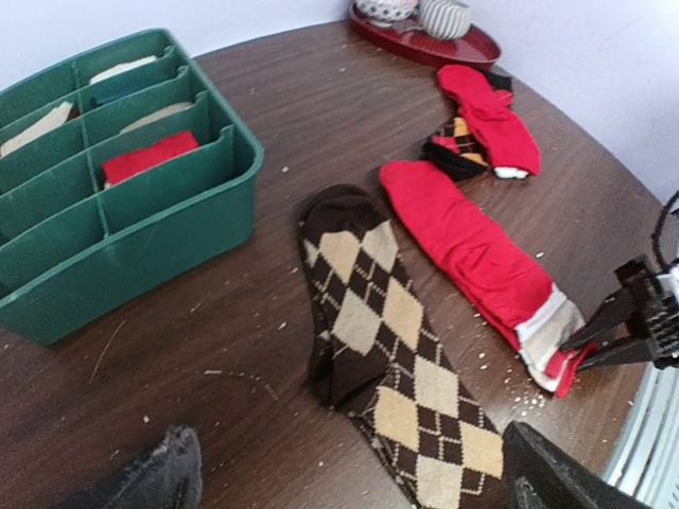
- the spot at (413, 360) distance from viewpoint (cm): 24.9
- Euclidean the spot at (436, 386)–the spot at (359, 128) (cm): 28.8
- the spot at (436, 386) z distance from camera (cm): 24.1
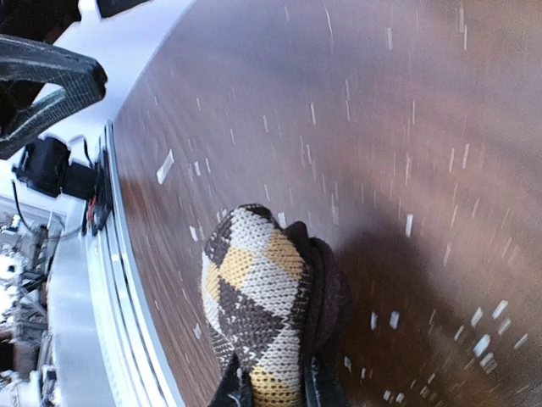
- the spot at (57, 47) distance from viewpoint (cm): 6.8
- Euclidean the spot at (57, 47)–the spot at (71, 199) (cm): 68.4
- the spot at (474, 41) z distance from camera (cm): 11.3
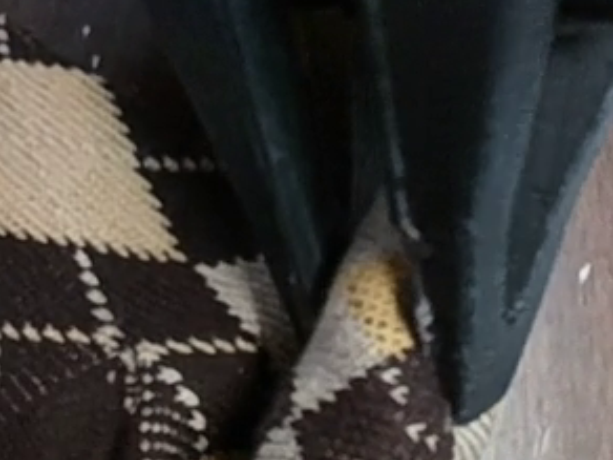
- the spot at (473, 316) distance from viewpoint (cm): 8.0
- Euclidean the spot at (381, 32)–the spot at (45, 202) (cm): 6.6
- the spot at (45, 202) z distance from camera (cm): 10.9
